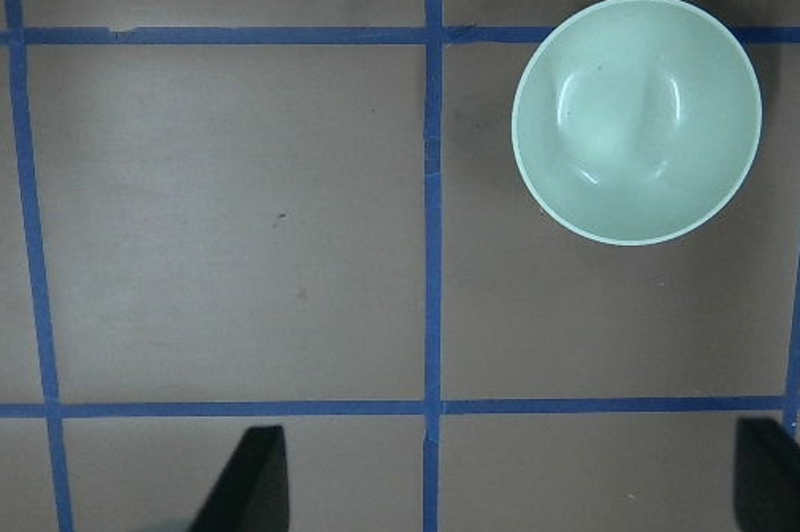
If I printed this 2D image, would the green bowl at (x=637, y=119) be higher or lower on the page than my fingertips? higher
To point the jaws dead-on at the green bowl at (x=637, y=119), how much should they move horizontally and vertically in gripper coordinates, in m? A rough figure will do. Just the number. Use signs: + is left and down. (-0.10, -0.06)
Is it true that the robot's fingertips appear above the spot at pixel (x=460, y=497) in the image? yes
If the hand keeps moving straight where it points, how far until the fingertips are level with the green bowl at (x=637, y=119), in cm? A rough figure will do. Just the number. 29
